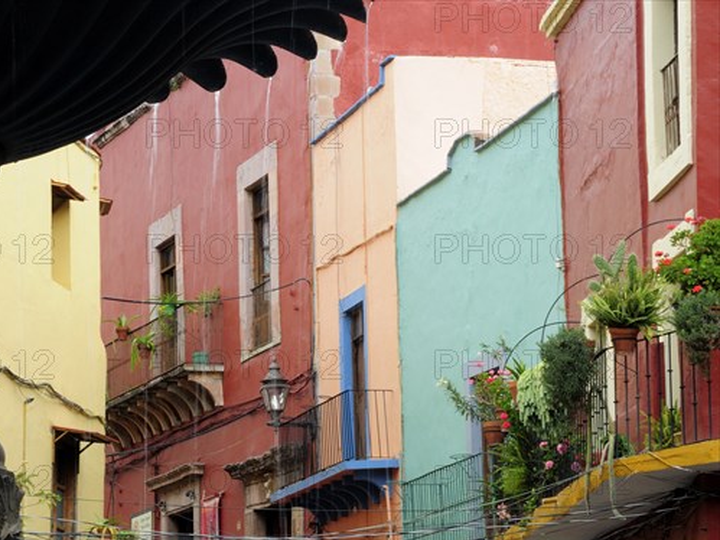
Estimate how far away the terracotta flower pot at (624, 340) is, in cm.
1573.4
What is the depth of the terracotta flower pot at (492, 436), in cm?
1940.6
